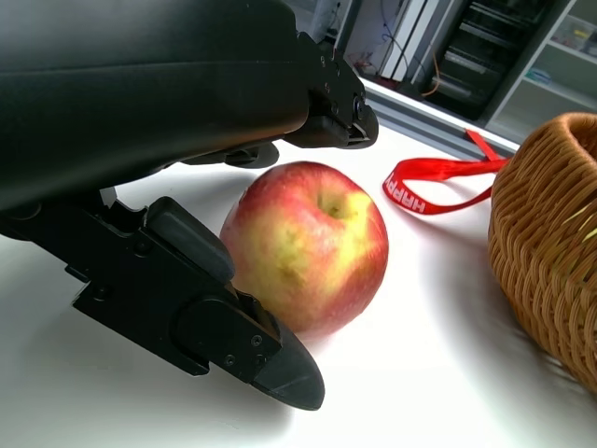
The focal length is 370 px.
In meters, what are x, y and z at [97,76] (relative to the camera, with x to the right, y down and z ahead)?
(-0.030, -0.022, 0.054)

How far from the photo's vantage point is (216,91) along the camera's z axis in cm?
6.9

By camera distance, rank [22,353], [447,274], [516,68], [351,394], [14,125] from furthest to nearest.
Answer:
[516,68] → [447,274] → [351,394] → [22,353] → [14,125]

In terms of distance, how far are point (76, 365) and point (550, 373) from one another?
20.3 cm

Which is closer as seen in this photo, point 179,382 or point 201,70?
point 201,70

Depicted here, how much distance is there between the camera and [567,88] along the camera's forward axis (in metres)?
3.047

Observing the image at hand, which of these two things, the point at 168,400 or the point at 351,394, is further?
the point at 351,394

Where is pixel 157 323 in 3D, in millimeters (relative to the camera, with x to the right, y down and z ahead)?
(-34, 23, 85)

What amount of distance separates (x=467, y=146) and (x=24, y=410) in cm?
41.5

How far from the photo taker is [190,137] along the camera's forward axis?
2.67 inches

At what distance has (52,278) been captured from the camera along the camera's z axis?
13.9 centimetres

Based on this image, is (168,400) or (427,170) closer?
(168,400)

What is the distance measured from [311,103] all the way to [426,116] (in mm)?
357

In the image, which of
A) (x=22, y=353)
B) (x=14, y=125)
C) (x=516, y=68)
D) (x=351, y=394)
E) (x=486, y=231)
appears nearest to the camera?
(x=14, y=125)

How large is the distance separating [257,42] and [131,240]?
0.051m

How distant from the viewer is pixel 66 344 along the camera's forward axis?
12.1 centimetres

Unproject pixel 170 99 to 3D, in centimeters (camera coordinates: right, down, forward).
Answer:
(-2.3, -2.1, 6.2)

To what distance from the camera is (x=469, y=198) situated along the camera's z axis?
1.024 feet

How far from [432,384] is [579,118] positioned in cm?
17.0

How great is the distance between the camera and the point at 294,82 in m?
0.092

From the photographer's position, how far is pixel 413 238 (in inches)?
9.30

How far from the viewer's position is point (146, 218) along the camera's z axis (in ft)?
0.273

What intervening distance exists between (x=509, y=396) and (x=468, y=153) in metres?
0.294
